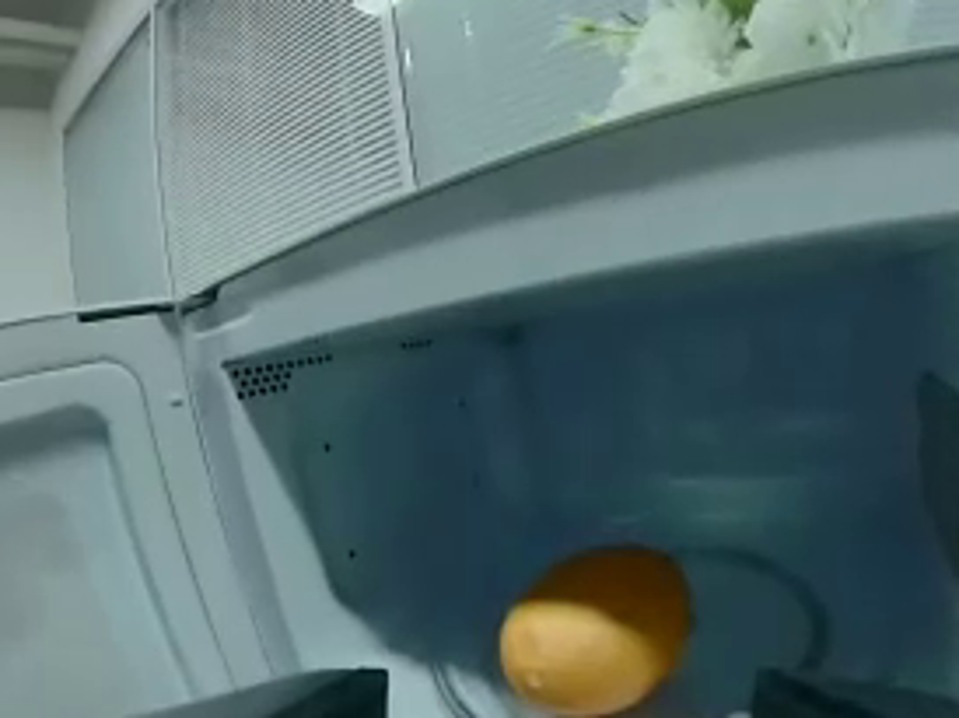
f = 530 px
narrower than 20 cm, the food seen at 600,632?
Yes
